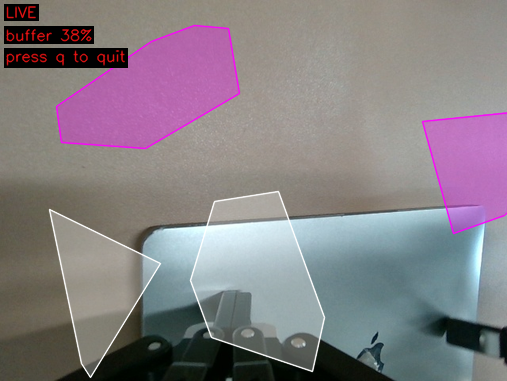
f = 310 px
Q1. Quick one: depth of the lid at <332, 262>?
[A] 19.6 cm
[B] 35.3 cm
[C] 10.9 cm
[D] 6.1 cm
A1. [A]

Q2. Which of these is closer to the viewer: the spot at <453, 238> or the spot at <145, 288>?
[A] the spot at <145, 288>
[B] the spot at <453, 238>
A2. [A]

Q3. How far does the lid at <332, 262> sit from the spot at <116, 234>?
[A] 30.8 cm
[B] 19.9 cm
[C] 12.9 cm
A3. [C]

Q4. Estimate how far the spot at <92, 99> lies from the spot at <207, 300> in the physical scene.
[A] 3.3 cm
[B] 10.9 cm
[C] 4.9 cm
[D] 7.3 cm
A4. [B]

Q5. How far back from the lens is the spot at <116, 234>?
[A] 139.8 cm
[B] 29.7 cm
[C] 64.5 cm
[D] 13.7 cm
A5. [D]

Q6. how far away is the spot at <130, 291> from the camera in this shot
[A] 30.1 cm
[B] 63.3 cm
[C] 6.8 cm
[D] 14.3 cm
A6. [D]

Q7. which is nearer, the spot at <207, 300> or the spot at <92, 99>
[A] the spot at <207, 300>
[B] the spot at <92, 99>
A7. [B]

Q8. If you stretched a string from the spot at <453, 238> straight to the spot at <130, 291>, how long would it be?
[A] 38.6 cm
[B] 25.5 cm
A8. [B]

